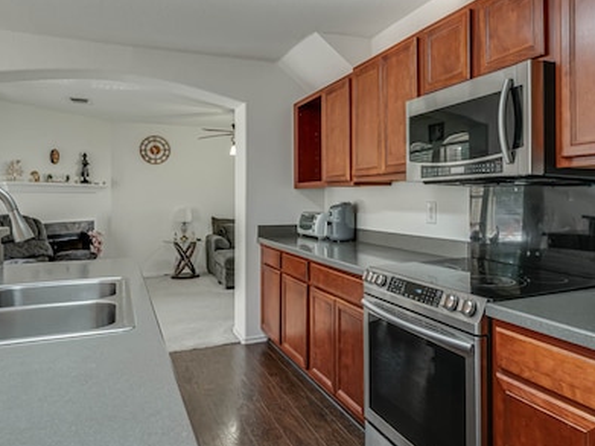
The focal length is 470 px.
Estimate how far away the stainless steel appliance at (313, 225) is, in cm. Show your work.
Edges: (296, 225), (326, 225)
True size ≈ 23.7 cm
Size in the image = 326 - 296 = 30 px
Depth = focal length · true size / size in the image = 470 · 23.7 / 30 = 371.3 cm
